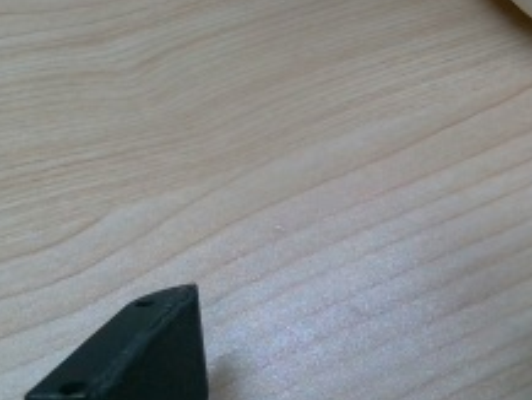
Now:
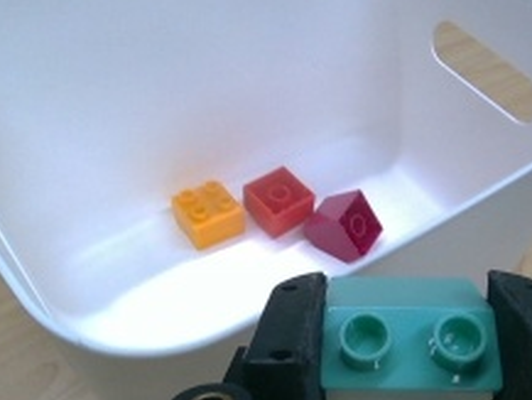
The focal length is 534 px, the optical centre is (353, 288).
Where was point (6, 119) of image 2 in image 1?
out of view
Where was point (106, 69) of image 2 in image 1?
out of view
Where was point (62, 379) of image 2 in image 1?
out of view
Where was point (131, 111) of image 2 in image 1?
out of view
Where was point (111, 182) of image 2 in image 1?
out of view
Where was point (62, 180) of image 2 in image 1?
out of view
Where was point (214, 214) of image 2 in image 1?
out of view
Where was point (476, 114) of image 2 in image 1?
out of view
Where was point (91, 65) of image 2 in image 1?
out of view
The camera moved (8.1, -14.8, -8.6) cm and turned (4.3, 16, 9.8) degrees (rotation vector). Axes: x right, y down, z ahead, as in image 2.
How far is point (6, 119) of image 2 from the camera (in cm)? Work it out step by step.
Same point in image 1: out of view, so can't triangulate
Estimated depth ≈ 22.8 cm
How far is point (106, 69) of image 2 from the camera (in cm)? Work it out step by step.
Same point in image 1: out of view, so can't triangulate
Estimated depth ≈ 24.8 cm
